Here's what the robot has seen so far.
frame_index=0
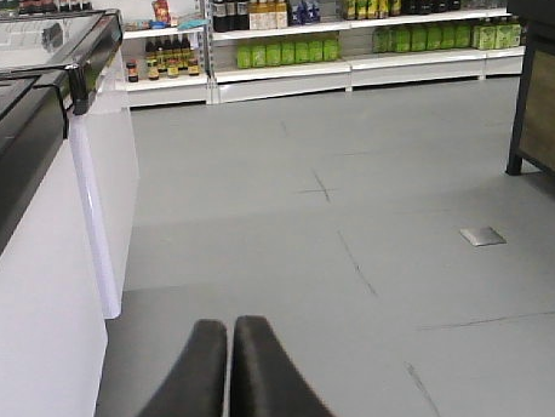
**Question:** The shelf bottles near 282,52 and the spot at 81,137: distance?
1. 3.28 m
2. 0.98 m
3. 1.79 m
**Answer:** 1

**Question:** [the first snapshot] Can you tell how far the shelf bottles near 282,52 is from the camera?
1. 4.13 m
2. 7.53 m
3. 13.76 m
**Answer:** 1

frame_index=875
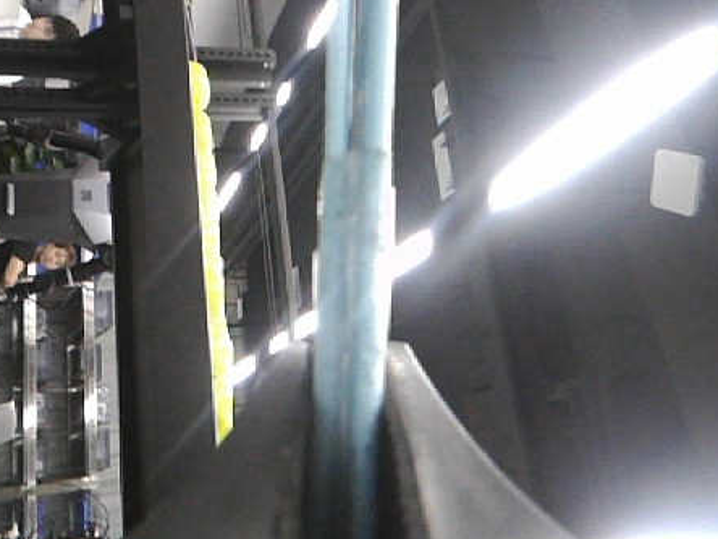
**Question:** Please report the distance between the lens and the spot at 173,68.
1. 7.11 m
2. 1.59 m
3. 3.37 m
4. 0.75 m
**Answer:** 2

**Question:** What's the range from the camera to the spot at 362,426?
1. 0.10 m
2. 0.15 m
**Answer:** 1

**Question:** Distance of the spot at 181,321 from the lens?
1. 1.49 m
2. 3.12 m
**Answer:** 1

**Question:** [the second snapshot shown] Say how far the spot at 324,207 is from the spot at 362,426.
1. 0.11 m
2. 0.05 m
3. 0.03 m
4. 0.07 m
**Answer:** 3

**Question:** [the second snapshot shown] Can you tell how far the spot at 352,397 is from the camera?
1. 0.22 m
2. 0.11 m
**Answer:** 2

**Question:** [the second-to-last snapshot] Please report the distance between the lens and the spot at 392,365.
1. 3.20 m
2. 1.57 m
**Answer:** 2

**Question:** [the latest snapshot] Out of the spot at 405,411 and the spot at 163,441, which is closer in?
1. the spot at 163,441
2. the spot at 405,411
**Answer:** 2

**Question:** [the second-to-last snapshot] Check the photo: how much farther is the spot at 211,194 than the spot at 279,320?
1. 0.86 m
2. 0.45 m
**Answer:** 1

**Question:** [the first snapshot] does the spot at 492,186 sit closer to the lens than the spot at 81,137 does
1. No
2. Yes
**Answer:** 1

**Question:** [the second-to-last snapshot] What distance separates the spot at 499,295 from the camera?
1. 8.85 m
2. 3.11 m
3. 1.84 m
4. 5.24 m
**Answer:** 3

